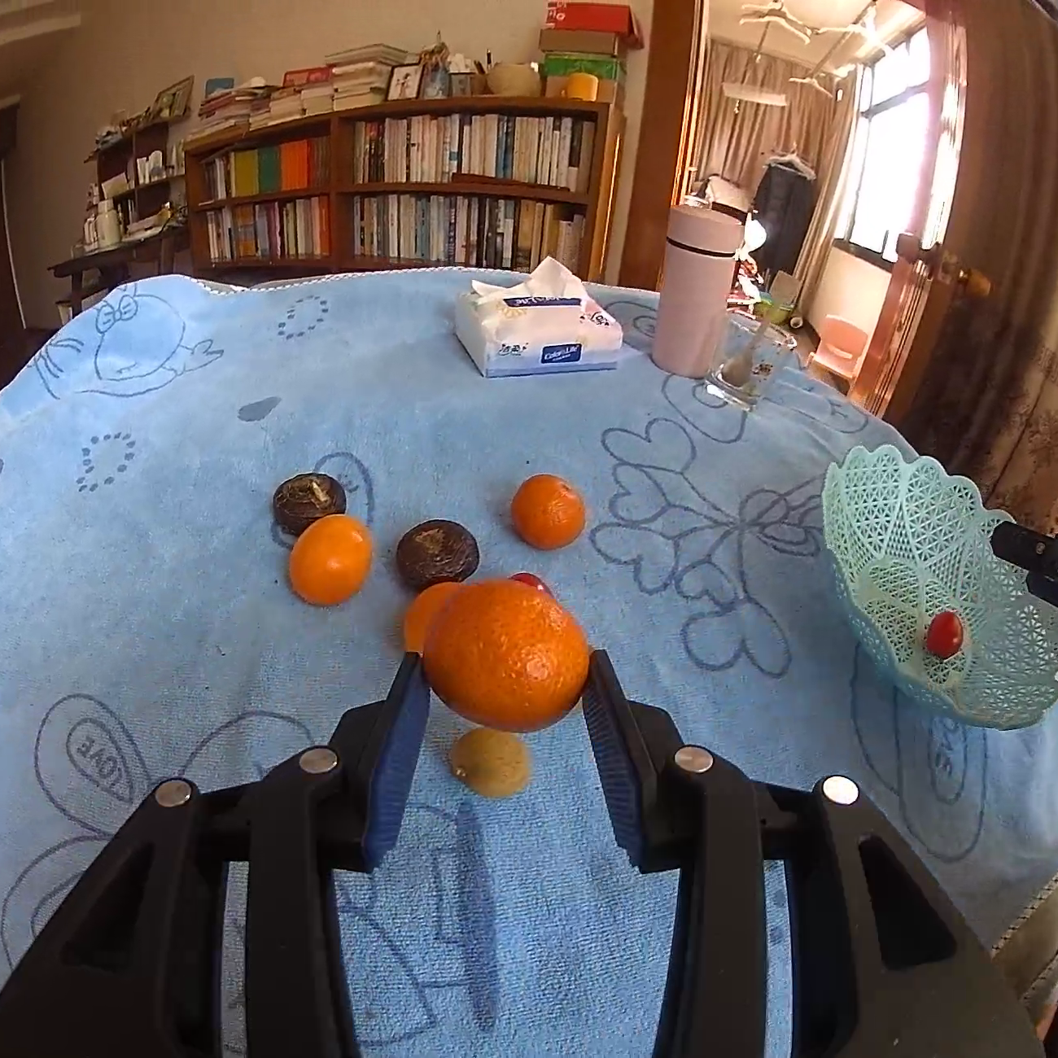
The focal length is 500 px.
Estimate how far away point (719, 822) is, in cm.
5.9
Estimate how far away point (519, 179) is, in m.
1.099
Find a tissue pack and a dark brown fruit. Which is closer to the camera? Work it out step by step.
Tissue pack: pixel (544, 325), depth ≈ 37.9 cm
Dark brown fruit: pixel (435, 553), depth ≈ 22.8 cm
Comparison: 22.8 < 37.9
Closer to the camera: dark brown fruit
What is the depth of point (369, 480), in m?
0.289
